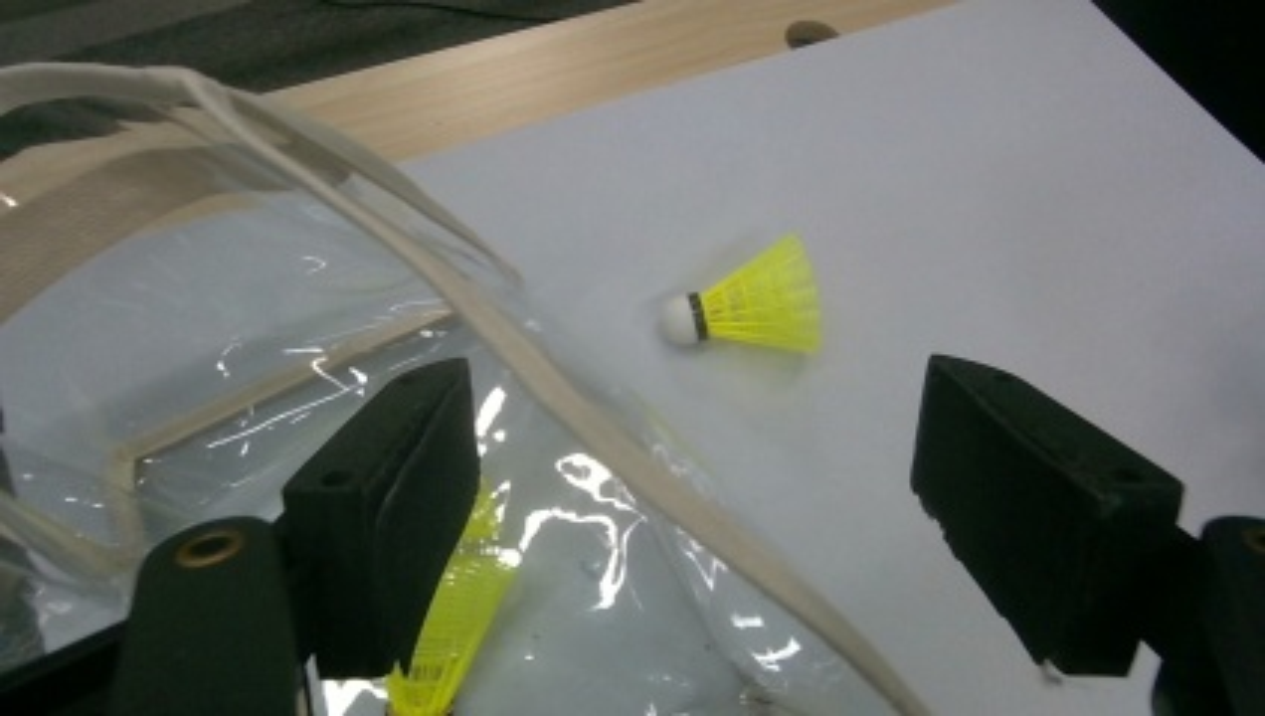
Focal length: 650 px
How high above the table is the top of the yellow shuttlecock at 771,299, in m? 0.05 m
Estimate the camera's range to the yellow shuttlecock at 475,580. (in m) 0.28 m
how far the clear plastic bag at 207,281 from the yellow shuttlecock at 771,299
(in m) 0.29 m
